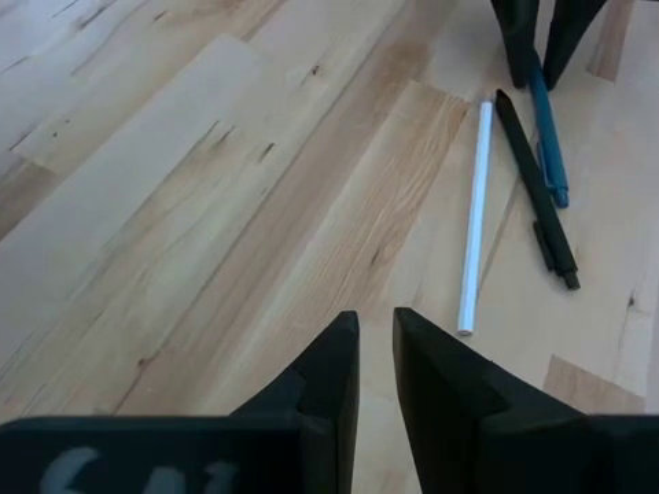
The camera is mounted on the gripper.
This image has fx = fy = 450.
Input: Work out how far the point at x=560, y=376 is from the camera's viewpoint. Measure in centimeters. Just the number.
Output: 20.8
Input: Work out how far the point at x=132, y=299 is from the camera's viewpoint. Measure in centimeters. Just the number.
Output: 20.8
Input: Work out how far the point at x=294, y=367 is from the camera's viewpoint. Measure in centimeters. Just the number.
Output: 7.4
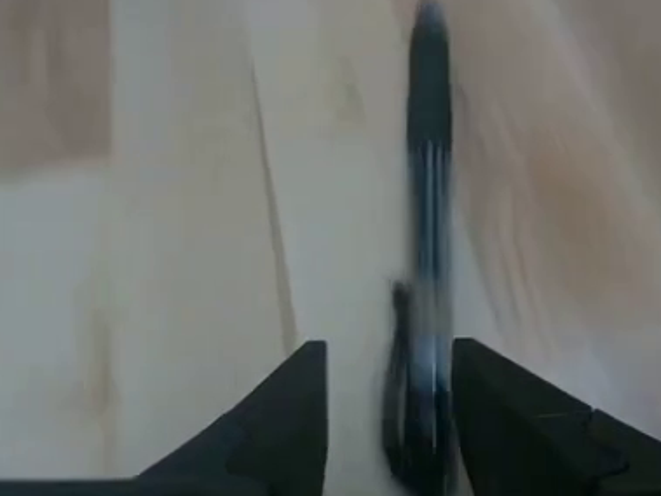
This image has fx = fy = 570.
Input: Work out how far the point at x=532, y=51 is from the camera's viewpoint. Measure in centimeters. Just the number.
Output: 15.8
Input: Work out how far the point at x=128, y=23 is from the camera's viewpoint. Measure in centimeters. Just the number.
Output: 18.4
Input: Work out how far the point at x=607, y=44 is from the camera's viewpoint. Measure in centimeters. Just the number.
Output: 15.6
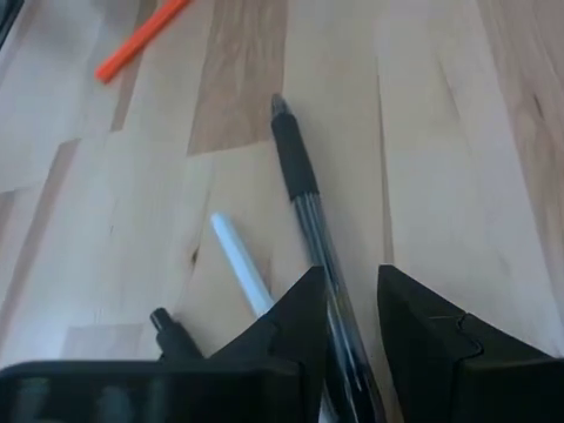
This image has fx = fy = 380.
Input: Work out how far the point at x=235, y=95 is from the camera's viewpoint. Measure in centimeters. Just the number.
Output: 18.5
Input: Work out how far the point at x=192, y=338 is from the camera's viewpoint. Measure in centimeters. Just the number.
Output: 13.9
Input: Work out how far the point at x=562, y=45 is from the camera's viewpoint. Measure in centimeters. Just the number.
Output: 13.1
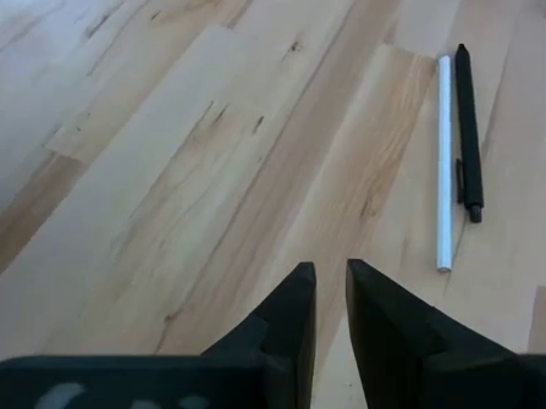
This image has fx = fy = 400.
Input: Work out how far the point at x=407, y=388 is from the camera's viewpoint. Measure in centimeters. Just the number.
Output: 6.3
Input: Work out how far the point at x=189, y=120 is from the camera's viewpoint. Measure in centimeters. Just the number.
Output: 26.5
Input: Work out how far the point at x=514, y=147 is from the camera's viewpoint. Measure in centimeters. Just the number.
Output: 24.1
